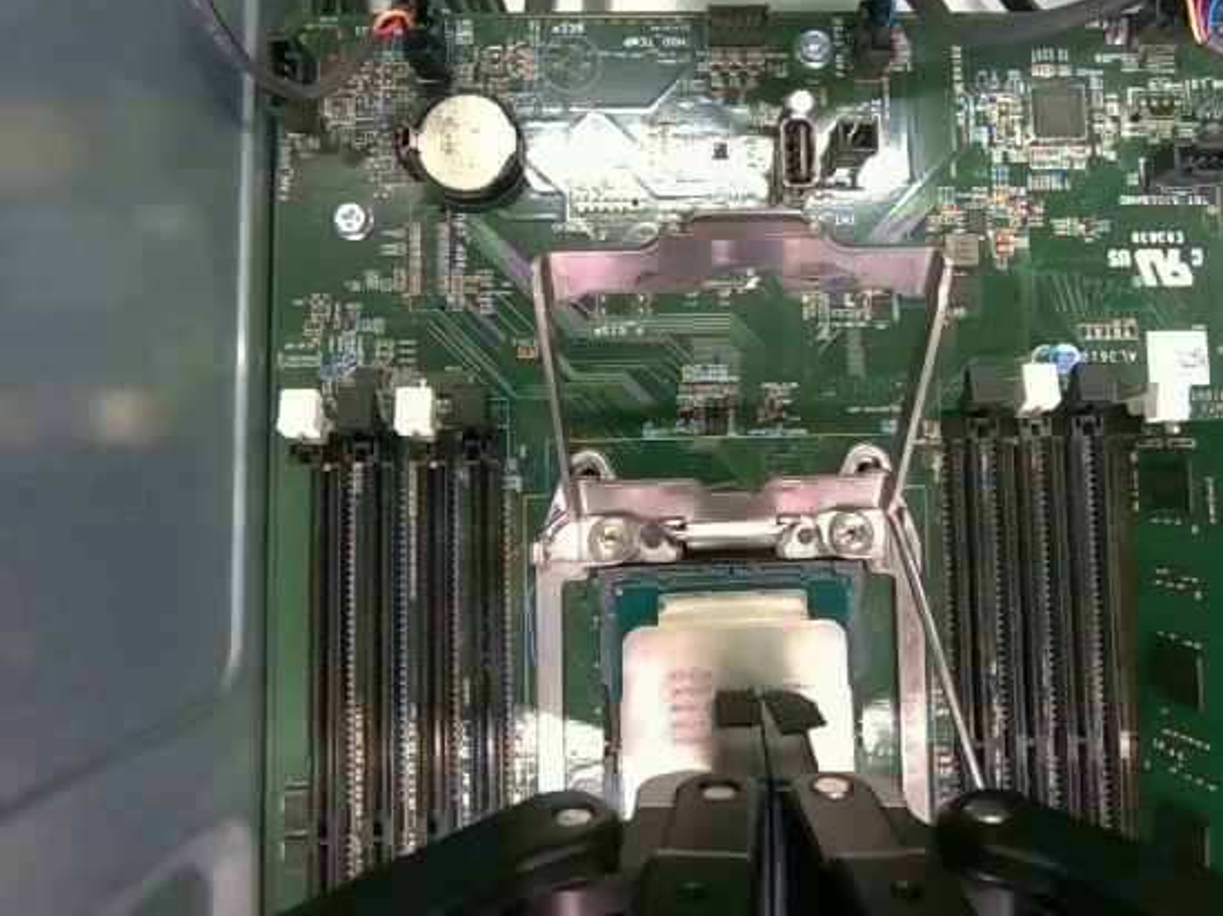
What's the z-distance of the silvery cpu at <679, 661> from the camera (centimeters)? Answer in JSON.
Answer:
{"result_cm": 16.5}
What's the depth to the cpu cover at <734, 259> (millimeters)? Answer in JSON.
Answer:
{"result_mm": 179}
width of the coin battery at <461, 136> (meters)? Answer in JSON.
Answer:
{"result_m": 0.024}
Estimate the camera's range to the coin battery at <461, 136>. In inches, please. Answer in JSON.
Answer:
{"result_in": 6.9}
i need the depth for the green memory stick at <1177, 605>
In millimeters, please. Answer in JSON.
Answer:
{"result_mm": 159}
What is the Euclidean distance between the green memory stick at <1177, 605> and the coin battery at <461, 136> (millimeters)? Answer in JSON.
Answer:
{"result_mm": 162}
